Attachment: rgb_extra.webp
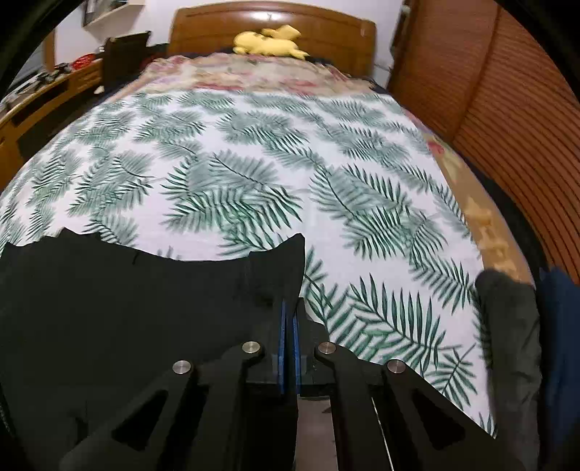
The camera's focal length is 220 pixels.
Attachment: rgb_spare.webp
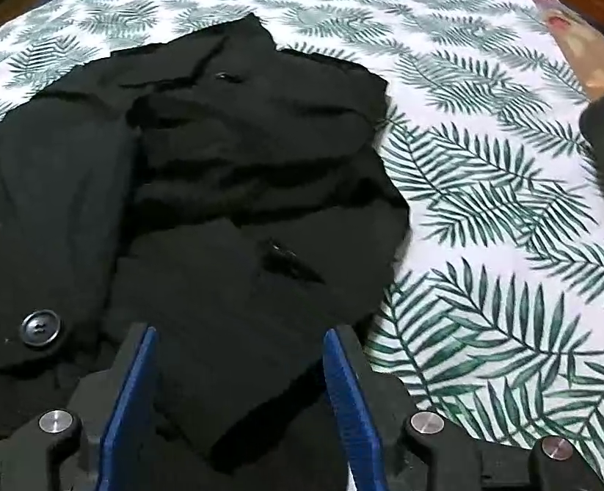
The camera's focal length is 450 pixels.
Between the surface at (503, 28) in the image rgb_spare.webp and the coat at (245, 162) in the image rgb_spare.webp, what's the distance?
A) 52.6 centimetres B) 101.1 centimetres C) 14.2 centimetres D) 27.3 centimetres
A
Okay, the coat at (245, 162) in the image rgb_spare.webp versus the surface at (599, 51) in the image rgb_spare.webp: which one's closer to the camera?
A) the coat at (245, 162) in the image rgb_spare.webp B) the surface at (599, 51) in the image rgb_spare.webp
A
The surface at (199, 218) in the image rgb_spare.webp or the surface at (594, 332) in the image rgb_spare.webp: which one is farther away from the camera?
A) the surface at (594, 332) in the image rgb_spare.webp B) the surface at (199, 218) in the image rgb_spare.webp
B
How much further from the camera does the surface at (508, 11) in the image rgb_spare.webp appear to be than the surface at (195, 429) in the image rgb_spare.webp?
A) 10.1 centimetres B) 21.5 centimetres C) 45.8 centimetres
C
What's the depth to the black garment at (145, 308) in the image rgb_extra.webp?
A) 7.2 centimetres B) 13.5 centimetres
B
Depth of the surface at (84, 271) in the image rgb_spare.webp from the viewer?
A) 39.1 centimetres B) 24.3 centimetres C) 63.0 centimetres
B
